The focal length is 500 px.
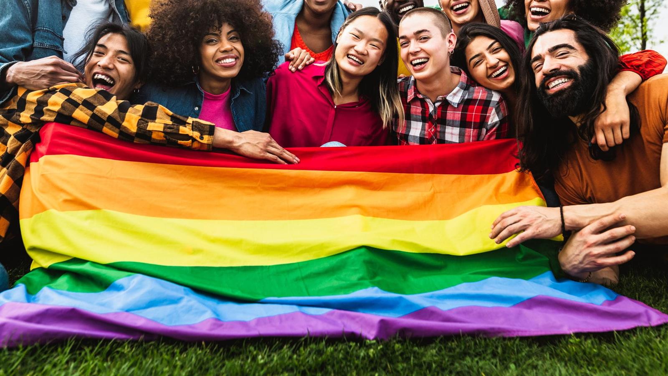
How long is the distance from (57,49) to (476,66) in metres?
3.95

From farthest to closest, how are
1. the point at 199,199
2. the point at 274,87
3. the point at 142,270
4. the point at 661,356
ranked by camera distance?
1. the point at 274,87
2. the point at 199,199
3. the point at 142,270
4. the point at 661,356

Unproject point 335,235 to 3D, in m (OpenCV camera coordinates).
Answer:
(0.01, 0.32, 3.31)

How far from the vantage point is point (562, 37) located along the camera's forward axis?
362 cm

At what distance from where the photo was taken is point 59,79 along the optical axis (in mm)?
3857

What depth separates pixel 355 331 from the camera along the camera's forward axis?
8.41ft

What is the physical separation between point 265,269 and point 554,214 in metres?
1.89

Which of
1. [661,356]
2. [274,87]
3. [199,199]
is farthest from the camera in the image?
[274,87]

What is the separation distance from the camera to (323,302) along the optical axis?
2.80 m

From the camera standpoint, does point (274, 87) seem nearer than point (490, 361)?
No

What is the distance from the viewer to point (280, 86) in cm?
480

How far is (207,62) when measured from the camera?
176 inches

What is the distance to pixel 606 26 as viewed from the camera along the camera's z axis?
16.9 ft

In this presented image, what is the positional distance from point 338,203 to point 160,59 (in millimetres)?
2159

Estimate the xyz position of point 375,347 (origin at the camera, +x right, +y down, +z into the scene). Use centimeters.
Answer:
(21, 79, 247)

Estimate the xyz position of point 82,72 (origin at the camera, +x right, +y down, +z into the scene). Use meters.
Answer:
(-2.24, -1.03, 4.42)

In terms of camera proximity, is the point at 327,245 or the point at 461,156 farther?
the point at 461,156

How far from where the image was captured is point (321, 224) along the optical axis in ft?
11.4

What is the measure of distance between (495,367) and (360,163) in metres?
1.86

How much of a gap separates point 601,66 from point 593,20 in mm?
1858

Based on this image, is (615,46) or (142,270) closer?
(142,270)

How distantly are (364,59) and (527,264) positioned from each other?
7.58 feet

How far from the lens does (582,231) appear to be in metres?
3.17
